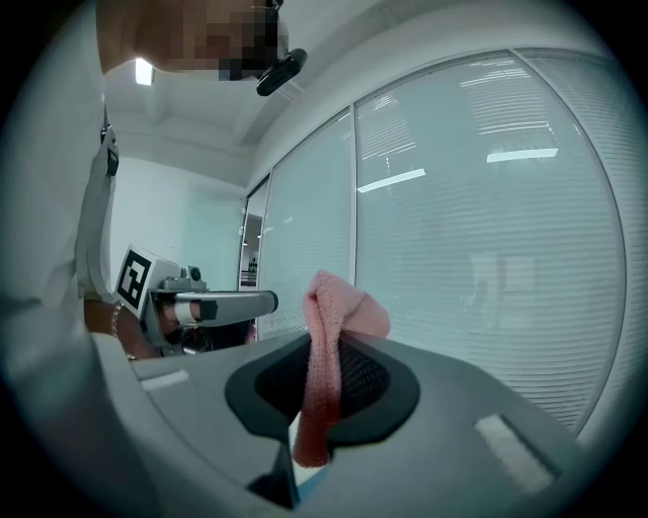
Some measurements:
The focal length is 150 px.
Along the viewing direction, how far away is pixel (293, 281)?
[A] 22.7 in
[B] 119.0 in
[C] 68.5 in
[D] 39.4 in
[D]
Depth to pixel (436, 280), please.
[A] 37.9 in
[B] 17.4 in
[B]
Figure out whether pixel (284, 247) or pixel (442, 206) is nearer the camera.
[A] pixel (442, 206)
[B] pixel (284, 247)
[A]
Could you tell me how far apart pixel (252, 141) and pixel (284, 247) really are?
[A] 63.3 in
[B] 97.9 in
[B]
How far is pixel (307, 187) from me, looking through this camera?
[A] 39.9 in
[B] 78.8 in
[A]
Compute the depth of pixel (252, 141) in camera coordinates.
[A] 700.9 in
[B] 176.4 in
[C] 351.6 in
[D] 88.5 in
[D]
Are the camera and pixel (428, 342) separated by more than 30 in?
[A] No
[B] Yes
[A]
